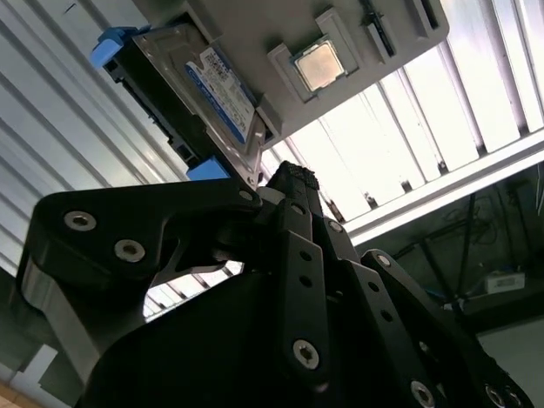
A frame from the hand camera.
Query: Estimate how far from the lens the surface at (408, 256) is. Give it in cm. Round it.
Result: 142 cm
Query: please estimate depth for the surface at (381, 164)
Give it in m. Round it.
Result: 0.36 m
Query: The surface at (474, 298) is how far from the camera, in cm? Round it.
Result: 156 cm
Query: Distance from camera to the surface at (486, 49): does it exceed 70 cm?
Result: no
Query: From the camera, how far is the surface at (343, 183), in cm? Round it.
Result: 37 cm
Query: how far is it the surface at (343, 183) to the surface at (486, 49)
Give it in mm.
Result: 175 mm
